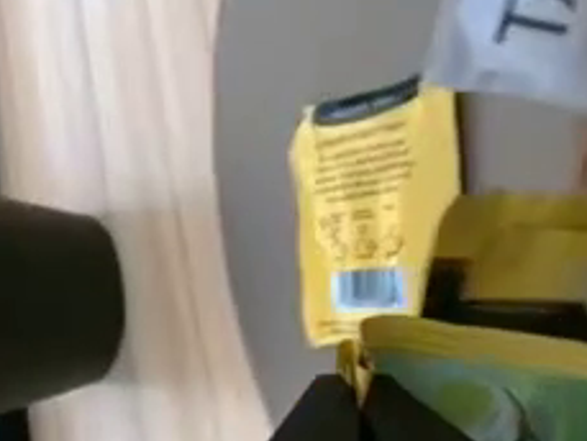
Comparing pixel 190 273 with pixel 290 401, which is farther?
pixel 190 273

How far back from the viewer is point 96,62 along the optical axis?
1.288 feet

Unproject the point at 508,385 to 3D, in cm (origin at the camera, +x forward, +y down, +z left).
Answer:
(10.8, 2.2, -2.8)

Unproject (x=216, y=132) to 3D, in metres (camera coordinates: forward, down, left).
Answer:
(0.312, -0.033, 0.029)

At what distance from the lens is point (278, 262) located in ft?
0.93

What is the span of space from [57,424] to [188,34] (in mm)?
218

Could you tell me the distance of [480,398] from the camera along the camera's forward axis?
108mm

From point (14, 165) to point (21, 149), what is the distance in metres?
0.01

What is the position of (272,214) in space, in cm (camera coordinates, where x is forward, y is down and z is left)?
(28.6, -0.2, 0.7)

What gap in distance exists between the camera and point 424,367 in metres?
0.11

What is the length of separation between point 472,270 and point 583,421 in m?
0.03

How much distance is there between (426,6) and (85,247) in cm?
19.8

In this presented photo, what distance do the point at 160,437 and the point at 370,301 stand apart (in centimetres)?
14.6

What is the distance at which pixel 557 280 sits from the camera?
0.13 meters

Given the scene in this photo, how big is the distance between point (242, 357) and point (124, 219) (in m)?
0.10

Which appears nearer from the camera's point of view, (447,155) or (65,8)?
(447,155)

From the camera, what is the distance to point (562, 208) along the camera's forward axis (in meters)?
0.13

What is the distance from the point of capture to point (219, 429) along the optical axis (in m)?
0.31

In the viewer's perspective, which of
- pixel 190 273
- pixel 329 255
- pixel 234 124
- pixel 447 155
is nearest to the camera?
pixel 447 155

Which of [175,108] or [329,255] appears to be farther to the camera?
[175,108]

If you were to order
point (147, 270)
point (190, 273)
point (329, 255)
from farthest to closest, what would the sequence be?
1. point (147, 270)
2. point (190, 273)
3. point (329, 255)

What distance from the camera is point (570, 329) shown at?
0.13 metres

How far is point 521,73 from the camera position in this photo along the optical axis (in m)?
0.13
